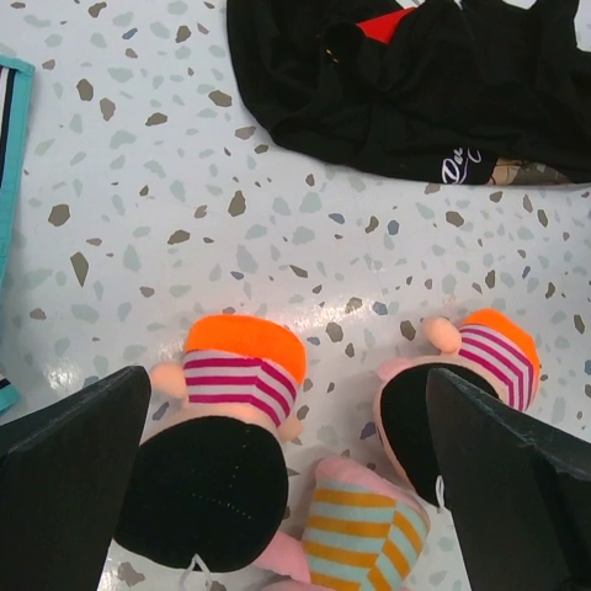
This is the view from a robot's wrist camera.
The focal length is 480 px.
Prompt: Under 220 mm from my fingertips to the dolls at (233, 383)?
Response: yes

